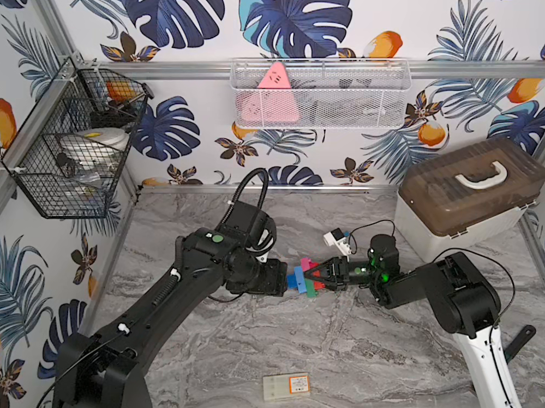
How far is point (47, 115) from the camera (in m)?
0.818
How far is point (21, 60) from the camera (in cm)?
79.3
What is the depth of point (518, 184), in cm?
96.6
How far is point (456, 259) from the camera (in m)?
0.723
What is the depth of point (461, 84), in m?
0.998
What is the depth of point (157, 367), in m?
0.897
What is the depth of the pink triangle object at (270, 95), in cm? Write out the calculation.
True size ≈ 11.5 cm
Edge pixels: (270, 68), (270, 122)
Size in pixels = 122 - 68 = 54 px
Focal length ≈ 410 px
Distance = focal length * true size / size in pixels = 410 * 11.5 / 54 = 87.3 cm
